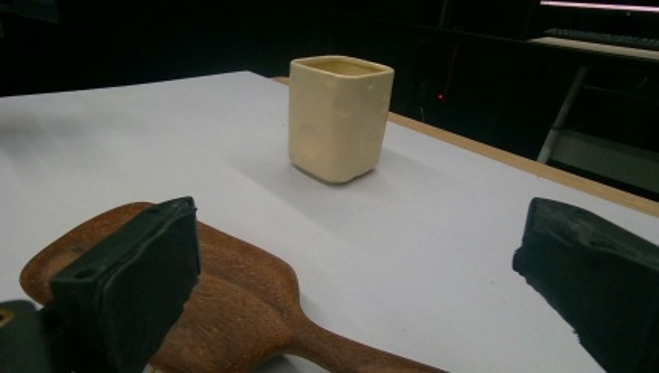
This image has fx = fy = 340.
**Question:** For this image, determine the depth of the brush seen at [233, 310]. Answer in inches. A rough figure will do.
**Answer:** 6 inches

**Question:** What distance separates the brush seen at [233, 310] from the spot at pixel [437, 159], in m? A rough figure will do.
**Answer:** 0.33 metres

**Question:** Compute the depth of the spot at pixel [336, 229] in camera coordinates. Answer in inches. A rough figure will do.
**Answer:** 11 inches

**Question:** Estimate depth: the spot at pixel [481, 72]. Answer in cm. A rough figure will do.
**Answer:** 175 centimetres

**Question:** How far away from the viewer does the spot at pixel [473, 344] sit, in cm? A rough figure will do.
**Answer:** 20 centimetres

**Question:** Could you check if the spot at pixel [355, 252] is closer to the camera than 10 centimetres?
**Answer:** no

